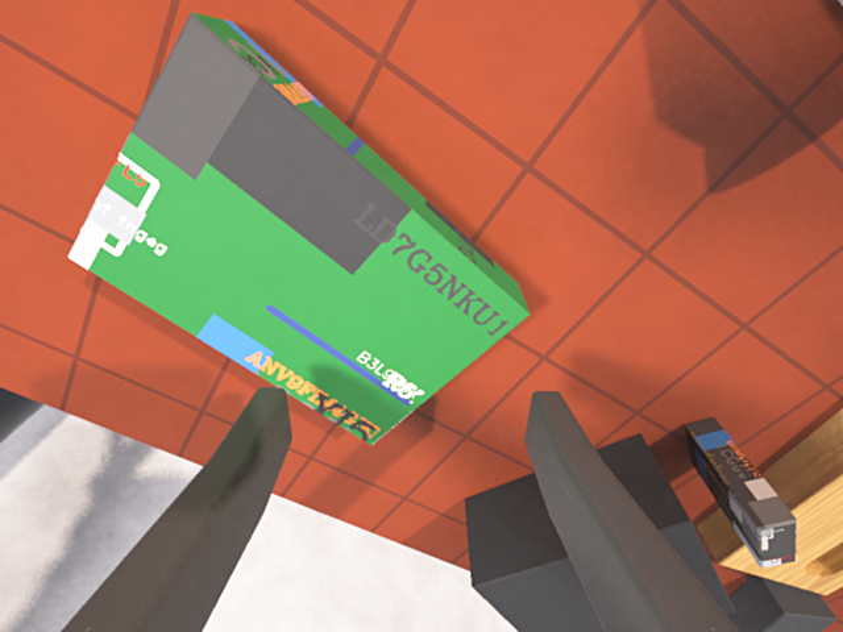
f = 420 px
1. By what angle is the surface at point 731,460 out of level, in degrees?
~90 degrees.
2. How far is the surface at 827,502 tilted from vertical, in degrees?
~90 degrees.
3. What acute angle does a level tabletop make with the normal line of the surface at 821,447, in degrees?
~0 degrees.
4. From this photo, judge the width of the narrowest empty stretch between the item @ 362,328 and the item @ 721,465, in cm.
~11.3 centimetres.
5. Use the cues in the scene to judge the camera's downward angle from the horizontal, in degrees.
~60 degrees.
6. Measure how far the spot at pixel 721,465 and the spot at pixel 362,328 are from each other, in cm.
~15.9 centimetres.
